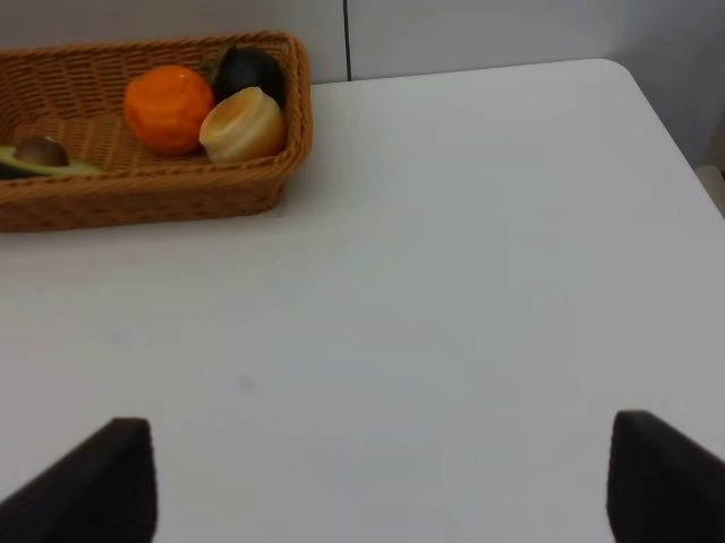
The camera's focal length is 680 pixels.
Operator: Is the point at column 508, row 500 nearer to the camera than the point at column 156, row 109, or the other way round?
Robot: point at column 508, row 500
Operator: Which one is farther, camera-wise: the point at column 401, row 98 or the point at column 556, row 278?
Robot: point at column 401, row 98
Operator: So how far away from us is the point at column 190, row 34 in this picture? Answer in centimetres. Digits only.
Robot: 61.5
